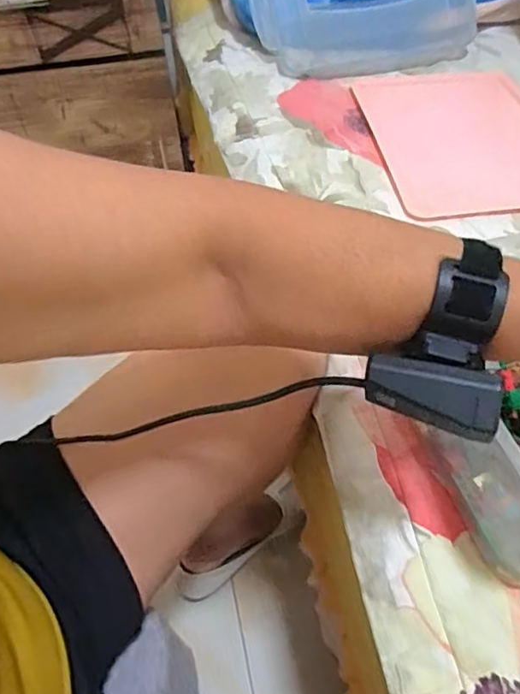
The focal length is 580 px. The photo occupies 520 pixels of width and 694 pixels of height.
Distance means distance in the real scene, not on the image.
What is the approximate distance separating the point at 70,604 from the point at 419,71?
0.790 m

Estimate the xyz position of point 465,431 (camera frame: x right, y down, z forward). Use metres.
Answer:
(0.107, 0.042, 0.297)

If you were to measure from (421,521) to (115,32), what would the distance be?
81.0 centimetres

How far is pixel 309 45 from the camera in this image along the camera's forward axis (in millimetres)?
815

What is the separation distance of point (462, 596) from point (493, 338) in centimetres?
19.8

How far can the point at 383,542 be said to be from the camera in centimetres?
42.9

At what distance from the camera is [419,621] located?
39.7 cm

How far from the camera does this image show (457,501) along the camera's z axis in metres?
0.429

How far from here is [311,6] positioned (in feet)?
2.604

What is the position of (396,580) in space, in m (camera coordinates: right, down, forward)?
(0.096, 0.159, 0.412)

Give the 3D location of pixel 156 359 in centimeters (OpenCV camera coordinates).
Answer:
(-8.2, 0.8, 48.5)

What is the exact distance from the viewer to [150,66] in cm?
90.3

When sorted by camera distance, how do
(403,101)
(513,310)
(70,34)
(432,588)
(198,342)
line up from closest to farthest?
(513,310) → (198,342) → (432,588) → (403,101) → (70,34)

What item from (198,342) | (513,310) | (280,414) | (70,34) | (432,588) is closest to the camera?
(513,310)

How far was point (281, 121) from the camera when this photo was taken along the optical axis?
2.424 ft

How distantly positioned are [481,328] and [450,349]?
0.020 m

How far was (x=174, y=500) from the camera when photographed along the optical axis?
48.1 centimetres

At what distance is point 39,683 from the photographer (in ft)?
1.325

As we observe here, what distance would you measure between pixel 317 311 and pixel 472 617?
239 mm

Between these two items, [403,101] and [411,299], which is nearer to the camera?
[411,299]

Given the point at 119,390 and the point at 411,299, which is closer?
the point at 411,299

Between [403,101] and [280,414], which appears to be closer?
[280,414]

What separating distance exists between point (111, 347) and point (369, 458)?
0.811 feet
